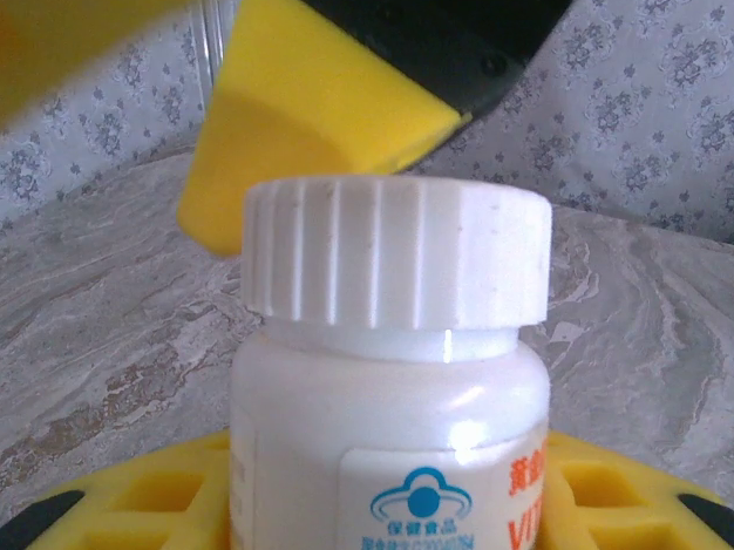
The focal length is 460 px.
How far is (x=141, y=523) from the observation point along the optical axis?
0.183ft

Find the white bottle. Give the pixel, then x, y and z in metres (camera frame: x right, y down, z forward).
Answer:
(340,402), at (-0.003, 0.013, 0.046)

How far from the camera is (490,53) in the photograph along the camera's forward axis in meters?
0.104

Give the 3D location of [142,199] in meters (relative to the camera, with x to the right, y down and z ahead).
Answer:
(-0.241, -0.080, 0.491)

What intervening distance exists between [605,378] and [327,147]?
0.325 m

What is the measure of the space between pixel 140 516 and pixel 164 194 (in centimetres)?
50.1

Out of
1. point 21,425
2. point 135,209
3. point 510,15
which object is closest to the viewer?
point 510,15

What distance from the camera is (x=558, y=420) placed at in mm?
310

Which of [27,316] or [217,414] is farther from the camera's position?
[27,316]

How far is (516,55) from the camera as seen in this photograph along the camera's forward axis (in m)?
0.103

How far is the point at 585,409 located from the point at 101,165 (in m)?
0.557

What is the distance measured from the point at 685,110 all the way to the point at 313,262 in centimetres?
62.6

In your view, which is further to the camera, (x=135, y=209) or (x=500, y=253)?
(x=135, y=209)

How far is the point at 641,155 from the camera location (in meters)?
0.558

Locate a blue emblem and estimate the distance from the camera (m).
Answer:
[422, 501], 0.045 m

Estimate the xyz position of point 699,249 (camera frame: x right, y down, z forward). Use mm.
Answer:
(367, -28, 500)

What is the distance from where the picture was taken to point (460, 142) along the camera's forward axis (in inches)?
24.63

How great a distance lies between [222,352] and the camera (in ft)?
1.098

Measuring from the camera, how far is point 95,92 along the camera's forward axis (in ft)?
1.650
